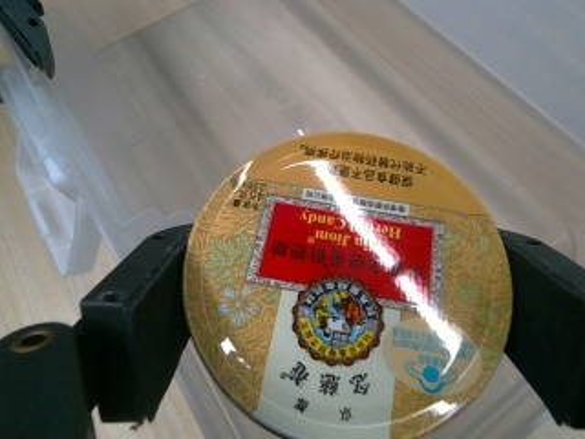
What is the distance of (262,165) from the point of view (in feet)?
0.29

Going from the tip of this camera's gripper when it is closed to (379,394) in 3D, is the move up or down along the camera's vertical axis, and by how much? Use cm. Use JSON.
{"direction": "down", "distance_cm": 2.5}

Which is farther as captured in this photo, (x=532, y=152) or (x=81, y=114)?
(x=81, y=114)

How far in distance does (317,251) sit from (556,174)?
20.6 centimetres

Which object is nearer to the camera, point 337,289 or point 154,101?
point 337,289

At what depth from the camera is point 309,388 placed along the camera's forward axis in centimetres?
7.1

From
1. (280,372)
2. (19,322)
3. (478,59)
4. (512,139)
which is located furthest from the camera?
(478,59)

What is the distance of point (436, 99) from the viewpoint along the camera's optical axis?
9.87 inches

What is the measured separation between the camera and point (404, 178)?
0.09 m

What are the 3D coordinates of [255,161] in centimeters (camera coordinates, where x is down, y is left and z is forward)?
(-1.3, 0.8, 8.9)

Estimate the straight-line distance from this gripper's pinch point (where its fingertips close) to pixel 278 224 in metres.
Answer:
0.03

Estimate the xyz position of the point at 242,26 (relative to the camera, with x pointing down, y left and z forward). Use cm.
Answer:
(-14.2, 3.7, 29.2)

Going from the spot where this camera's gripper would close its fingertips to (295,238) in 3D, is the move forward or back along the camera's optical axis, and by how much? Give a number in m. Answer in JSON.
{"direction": "back", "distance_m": 0.031}

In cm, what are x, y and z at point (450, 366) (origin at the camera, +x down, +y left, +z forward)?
(2.7, -2.9, 7.2)

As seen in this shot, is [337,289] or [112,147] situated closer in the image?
[337,289]

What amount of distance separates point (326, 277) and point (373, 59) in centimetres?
23.1

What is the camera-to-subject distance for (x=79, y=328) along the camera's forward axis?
6.5cm

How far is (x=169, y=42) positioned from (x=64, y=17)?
0.10 metres

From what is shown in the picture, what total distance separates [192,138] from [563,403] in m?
0.23

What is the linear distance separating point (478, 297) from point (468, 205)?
0.02 meters

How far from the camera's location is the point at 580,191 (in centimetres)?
21.7

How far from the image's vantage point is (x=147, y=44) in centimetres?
29.2

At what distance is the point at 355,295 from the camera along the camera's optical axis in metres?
0.08

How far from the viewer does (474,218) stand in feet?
0.27

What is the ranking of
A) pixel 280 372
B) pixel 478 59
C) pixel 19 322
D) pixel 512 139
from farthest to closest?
pixel 478 59 → pixel 512 139 → pixel 19 322 → pixel 280 372

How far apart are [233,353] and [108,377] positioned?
0.070ft

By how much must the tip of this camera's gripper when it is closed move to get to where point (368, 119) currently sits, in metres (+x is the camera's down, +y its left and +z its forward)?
(-0.069, -0.037, 0.136)
